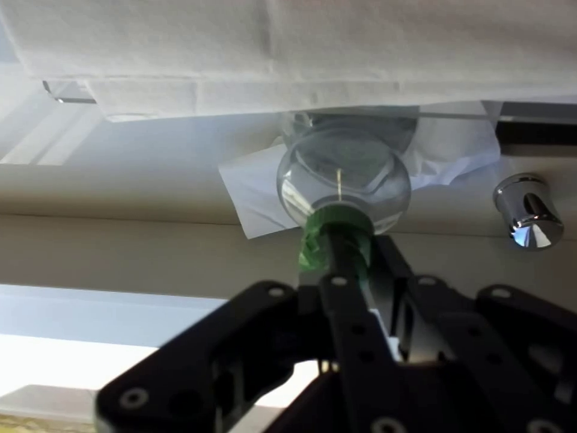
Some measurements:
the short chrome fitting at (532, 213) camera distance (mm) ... 373
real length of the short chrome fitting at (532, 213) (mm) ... 70
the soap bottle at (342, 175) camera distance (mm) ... 195
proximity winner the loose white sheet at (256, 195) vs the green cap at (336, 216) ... green cap
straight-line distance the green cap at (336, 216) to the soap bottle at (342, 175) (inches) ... 1.0
